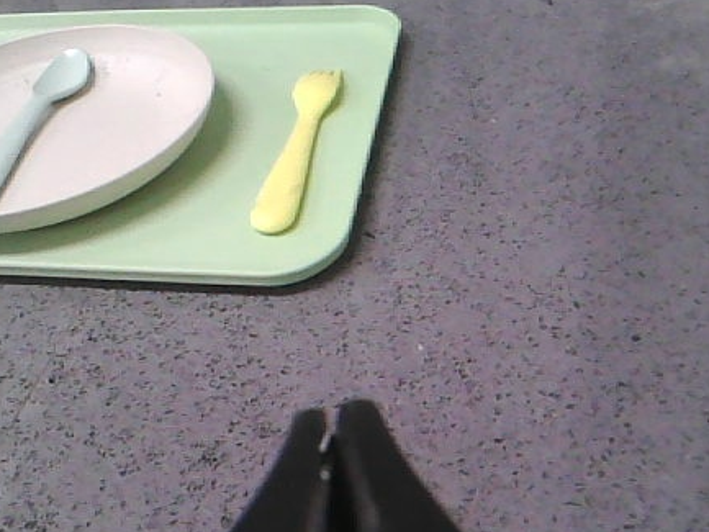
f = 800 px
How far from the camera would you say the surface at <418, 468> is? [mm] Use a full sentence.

The camera is separated from the surface at <418, 468> by 284 mm.

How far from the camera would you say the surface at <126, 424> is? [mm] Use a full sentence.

The camera is separated from the surface at <126, 424> by 310 mm.

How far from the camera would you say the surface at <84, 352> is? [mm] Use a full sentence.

The camera is separated from the surface at <84, 352> by 341 mm.

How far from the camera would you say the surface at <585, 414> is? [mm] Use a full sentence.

The camera is separated from the surface at <585, 414> by 294 mm.

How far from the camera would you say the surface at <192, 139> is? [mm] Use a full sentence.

The camera is separated from the surface at <192, 139> by 454 mm.

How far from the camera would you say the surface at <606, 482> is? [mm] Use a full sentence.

The camera is separated from the surface at <606, 482> by 274 mm.

